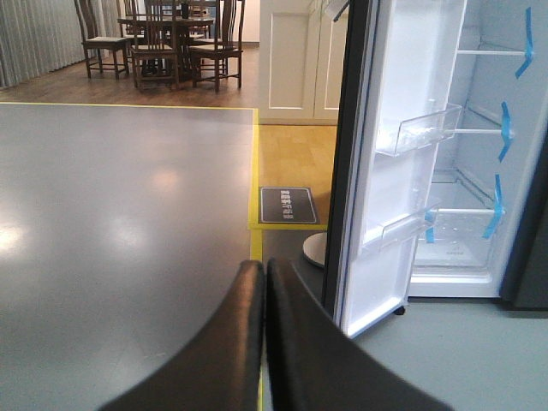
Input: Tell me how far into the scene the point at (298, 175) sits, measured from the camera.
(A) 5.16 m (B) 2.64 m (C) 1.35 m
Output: B
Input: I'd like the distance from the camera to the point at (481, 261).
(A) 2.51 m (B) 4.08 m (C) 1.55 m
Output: C
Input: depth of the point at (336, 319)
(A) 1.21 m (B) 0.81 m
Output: A
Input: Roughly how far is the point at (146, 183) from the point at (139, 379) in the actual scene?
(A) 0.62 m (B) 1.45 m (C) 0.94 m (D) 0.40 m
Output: B
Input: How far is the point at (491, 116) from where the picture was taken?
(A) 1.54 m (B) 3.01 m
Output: A
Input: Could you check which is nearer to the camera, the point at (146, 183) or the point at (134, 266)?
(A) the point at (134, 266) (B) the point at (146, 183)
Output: A
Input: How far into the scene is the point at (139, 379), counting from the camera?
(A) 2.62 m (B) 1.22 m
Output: B
